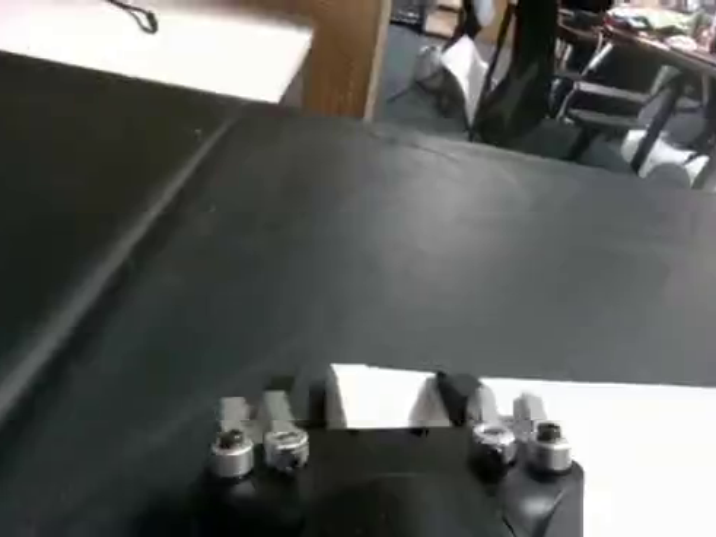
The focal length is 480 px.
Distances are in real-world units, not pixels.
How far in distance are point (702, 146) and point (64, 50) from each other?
307.2 cm

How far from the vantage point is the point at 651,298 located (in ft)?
1.186

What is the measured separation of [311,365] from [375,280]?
8.8 cm

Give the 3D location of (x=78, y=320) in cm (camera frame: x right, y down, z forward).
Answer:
(-14.3, 2.6, 24.3)

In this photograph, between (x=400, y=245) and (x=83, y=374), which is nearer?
(x=83, y=374)

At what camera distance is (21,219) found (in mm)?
298

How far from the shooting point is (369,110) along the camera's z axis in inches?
39.29

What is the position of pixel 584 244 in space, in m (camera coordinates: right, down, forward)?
(0.192, -0.020, 0.410)

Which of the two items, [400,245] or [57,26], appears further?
[57,26]

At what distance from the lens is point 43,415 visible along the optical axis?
0.199 meters

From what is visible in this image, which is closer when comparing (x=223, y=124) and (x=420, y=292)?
(x=420, y=292)

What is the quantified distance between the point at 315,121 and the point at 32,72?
11.68 inches

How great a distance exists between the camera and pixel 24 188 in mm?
324

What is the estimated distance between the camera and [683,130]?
278.9 cm

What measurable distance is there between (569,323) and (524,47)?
1493mm

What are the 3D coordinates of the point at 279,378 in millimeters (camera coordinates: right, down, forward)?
(-39, 55, 239)

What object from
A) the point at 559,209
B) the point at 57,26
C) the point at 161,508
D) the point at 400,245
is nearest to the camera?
the point at 161,508

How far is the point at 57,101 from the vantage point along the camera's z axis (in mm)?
448

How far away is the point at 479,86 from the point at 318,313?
3.362 meters

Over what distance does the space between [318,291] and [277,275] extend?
0.029m

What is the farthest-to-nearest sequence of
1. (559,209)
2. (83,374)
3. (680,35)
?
(680,35)
(559,209)
(83,374)

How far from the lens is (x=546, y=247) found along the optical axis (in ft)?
1.291

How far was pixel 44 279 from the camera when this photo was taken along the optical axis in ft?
0.854
